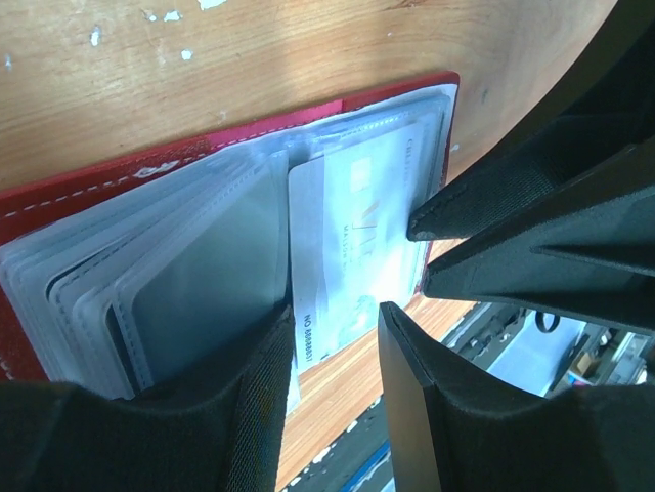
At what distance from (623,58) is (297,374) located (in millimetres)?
151

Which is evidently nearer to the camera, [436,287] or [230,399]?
[230,399]

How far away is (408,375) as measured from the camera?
85 millimetres

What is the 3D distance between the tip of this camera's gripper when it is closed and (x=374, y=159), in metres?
0.05

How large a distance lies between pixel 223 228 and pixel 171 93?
1.28 inches

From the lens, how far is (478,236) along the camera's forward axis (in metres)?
0.14

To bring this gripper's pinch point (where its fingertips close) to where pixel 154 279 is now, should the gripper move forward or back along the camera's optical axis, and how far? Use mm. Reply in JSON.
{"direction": "back", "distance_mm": 52}

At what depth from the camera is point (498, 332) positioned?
0.36 metres

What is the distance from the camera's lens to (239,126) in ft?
0.36

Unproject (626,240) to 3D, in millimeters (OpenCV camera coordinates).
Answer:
(92, -2, 133)

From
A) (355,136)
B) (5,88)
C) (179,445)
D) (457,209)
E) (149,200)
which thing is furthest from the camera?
(457,209)

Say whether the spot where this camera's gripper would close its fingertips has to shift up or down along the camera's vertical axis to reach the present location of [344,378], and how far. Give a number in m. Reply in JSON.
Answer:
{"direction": "down", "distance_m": 0.044}

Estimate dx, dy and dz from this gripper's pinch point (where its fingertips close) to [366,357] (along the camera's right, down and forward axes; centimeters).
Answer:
(1.8, 3.5, 7.1)

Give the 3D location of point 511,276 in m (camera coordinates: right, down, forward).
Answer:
(0.060, 0.010, 0.142)

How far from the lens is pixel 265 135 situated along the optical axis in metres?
0.12

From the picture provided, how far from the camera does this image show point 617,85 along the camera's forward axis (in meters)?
0.14

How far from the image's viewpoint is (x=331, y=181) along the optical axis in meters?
0.13

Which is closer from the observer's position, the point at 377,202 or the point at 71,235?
the point at 71,235

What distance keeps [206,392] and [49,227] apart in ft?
0.15

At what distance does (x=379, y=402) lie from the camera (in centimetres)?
26.0

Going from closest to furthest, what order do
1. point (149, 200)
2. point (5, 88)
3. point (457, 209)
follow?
point (5, 88) → point (149, 200) → point (457, 209)

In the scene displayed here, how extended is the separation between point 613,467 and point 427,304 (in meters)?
0.22

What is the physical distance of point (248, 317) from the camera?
0.12 meters

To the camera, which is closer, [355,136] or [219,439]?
[219,439]

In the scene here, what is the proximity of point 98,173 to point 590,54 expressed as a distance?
15.1cm

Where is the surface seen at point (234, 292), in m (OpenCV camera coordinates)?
(-0.025, 0.012, 0.118)
